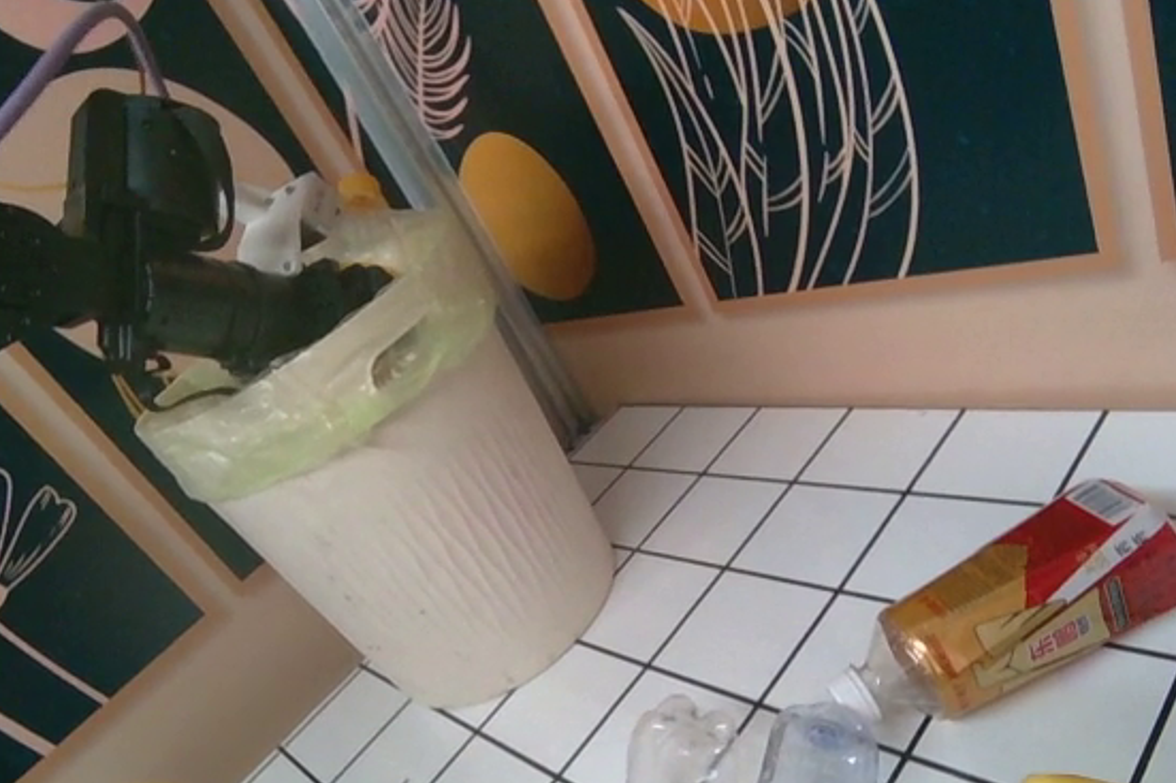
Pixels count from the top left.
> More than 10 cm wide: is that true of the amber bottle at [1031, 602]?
no
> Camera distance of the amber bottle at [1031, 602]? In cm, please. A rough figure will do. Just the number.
41
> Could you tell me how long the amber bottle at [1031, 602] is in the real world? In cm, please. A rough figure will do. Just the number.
16
